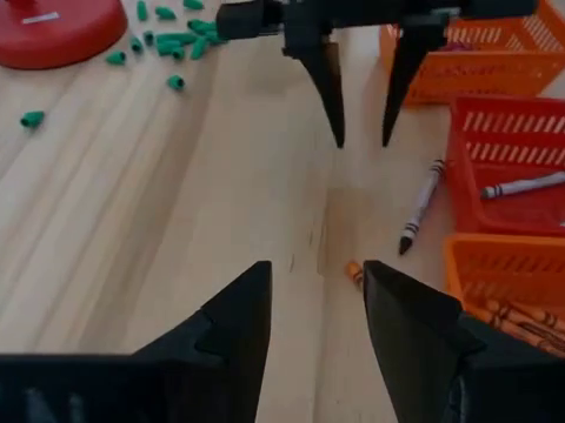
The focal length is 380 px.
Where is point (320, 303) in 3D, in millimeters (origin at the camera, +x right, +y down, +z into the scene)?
(24, 57, 234)

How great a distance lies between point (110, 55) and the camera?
391mm

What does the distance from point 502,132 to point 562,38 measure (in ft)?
0.380

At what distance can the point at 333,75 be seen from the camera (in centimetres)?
25.4

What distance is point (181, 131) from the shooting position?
0.328 meters

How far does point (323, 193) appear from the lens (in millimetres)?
284

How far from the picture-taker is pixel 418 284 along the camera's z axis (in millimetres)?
86

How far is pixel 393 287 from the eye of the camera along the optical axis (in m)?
0.085

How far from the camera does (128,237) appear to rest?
0.266 m

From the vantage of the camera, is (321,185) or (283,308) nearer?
(283,308)

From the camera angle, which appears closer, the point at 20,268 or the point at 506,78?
the point at 20,268

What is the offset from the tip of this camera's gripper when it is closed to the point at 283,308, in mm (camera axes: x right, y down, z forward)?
(-12, 39, 124)

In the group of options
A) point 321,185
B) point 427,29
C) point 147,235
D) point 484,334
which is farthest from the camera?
point 321,185

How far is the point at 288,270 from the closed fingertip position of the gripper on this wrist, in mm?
140

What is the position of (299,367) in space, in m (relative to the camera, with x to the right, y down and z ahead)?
(0.010, 0.087, 0.212)

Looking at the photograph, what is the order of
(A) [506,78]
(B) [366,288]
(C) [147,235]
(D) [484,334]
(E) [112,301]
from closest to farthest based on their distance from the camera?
(D) [484,334] < (B) [366,288] < (E) [112,301] < (C) [147,235] < (A) [506,78]

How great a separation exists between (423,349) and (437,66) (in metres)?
0.291

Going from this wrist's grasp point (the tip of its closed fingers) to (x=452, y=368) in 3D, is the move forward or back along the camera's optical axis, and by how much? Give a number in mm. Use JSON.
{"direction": "back", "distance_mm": 49}

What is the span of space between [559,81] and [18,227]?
1.580 feet

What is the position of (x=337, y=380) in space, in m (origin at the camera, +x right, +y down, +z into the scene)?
(0.030, 0.093, 0.208)

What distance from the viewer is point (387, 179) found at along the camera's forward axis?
0.291 m

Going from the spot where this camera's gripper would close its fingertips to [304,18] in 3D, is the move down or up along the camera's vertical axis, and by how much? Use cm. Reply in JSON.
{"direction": "up", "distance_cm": 13.7}

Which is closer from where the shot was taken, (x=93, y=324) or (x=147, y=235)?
(x=93, y=324)

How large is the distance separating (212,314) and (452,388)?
0.043 meters

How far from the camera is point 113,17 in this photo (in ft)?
1.343

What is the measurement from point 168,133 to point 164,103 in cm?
4.1

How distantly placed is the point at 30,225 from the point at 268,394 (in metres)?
0.208
